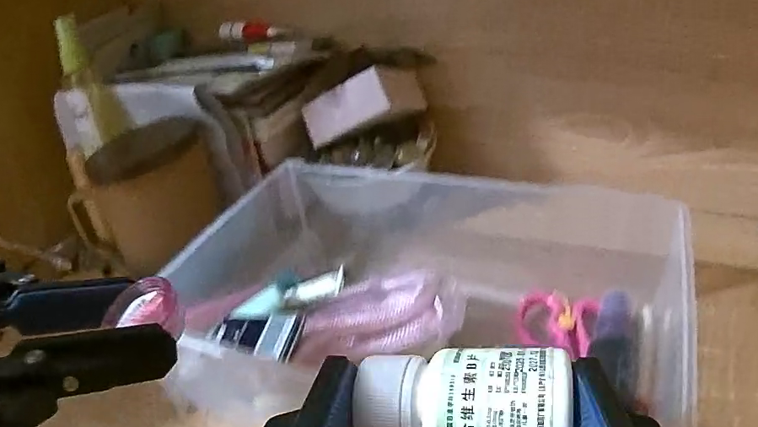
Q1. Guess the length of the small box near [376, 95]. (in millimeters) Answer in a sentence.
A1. The longest measurement of the small box near [376, 95] is around 95 mm.

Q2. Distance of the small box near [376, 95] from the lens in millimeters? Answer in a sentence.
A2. The distance between the lens and the small box near [376, 95] is 356 mm.

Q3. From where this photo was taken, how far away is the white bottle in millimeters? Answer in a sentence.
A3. The depth of the white bottle is 106 mm.

